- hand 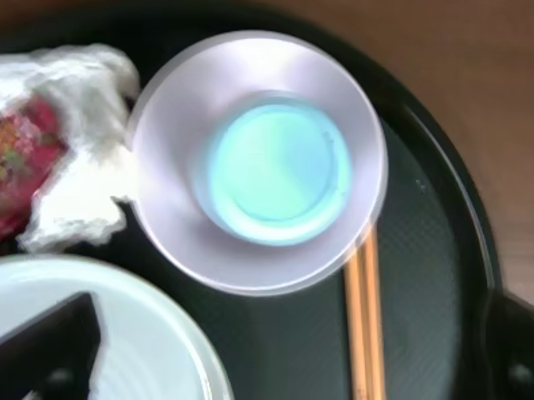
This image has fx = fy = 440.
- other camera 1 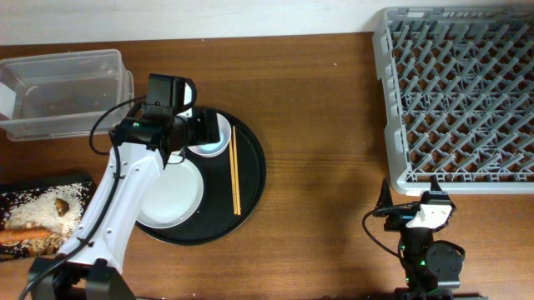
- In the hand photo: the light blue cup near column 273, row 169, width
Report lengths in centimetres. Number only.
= 5.6
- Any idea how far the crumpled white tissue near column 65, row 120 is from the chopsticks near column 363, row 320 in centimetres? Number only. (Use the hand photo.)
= 19.3
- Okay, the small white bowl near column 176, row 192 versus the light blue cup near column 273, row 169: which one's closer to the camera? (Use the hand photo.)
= light blue cup
